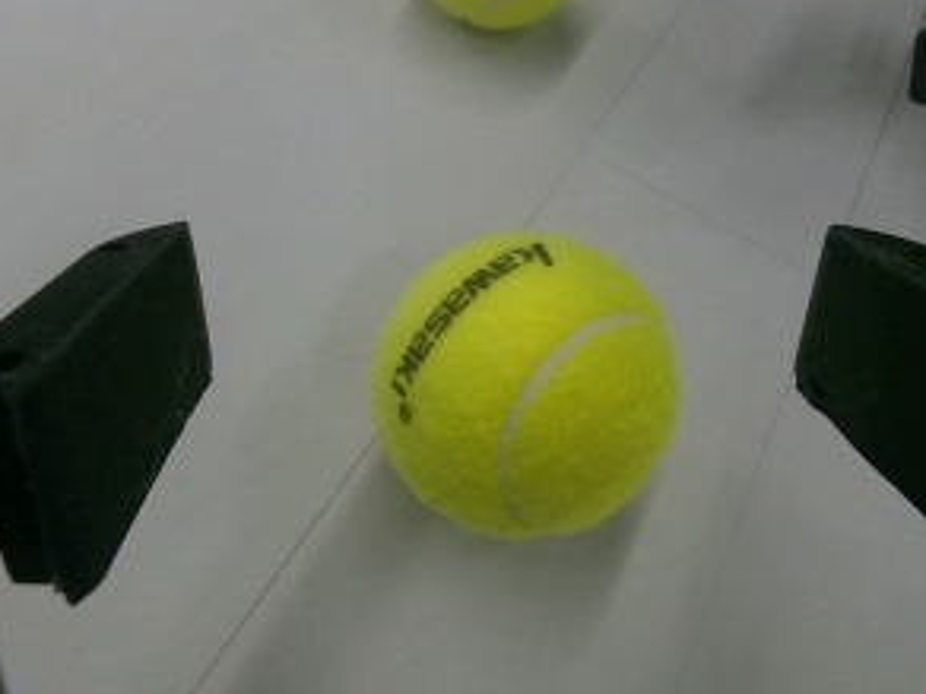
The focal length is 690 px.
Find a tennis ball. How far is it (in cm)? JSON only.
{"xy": [528, 381], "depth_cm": 12.5}
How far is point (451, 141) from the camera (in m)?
0.234
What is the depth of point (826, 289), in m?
0.089
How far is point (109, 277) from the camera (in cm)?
7.8
